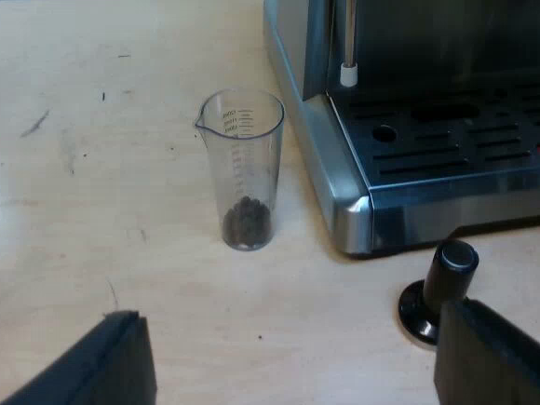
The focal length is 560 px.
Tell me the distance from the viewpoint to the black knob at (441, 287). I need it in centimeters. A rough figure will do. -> 34 centimeters
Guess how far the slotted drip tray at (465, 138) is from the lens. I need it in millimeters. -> 426 millimeters
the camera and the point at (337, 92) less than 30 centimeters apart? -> No
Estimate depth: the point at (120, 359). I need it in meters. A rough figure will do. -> 0.10 meters
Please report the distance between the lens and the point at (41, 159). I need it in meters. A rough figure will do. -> 0.49 meters
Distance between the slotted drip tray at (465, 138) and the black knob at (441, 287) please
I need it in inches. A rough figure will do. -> 5 inches
